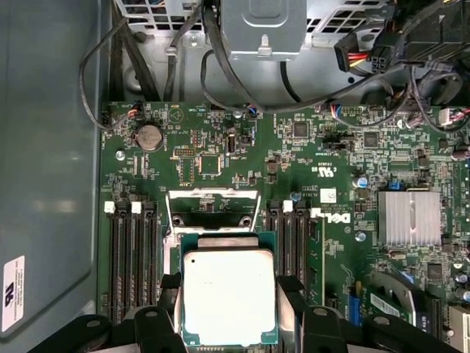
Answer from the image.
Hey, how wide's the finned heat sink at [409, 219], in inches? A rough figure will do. ~2 in
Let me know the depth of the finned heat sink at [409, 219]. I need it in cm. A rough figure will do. ~25 cm
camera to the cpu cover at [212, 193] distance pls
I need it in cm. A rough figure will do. ~26 cm
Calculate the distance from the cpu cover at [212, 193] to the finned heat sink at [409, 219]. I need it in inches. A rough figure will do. ~6 in
